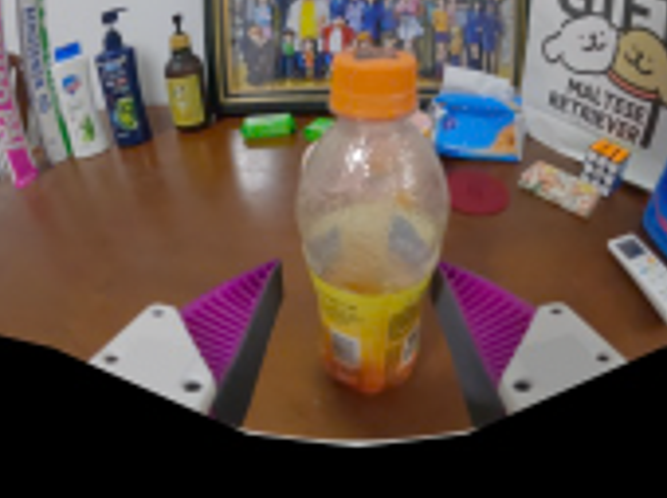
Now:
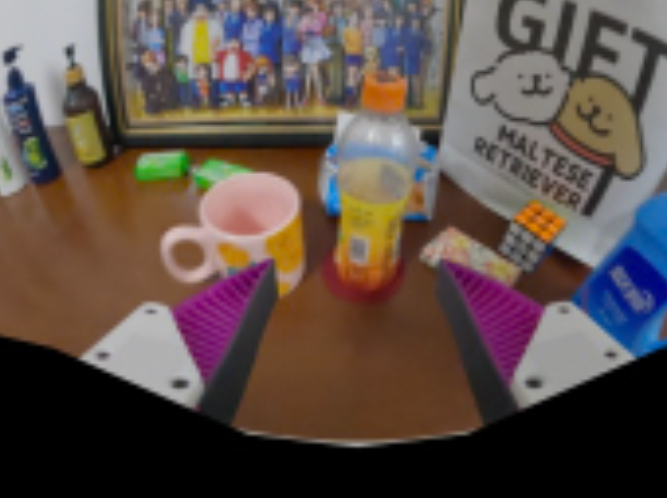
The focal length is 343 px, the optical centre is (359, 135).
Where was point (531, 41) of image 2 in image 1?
[586, 8]
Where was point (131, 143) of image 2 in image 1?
[230, 111]
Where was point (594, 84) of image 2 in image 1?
[635, 35]
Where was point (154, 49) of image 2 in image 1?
[261, 24]
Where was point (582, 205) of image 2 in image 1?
[640, 137]
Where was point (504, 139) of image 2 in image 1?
[572, 90]
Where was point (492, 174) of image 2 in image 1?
[565, 123]
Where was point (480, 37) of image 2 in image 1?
[546, 9]
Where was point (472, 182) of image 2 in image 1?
[549, 133]
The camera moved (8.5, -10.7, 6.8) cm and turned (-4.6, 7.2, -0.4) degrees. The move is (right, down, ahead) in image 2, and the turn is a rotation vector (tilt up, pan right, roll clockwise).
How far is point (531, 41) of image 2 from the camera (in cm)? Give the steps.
Same point in image 1: (586, 8)
Lens distortion: too large to triangulate
Depth by eye: about 34.3 cm
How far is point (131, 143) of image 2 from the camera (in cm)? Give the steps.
Same point in image 1: (230, 111)
Lens distortion: too large to triangulate
Depth by eye: about 50.5 cm
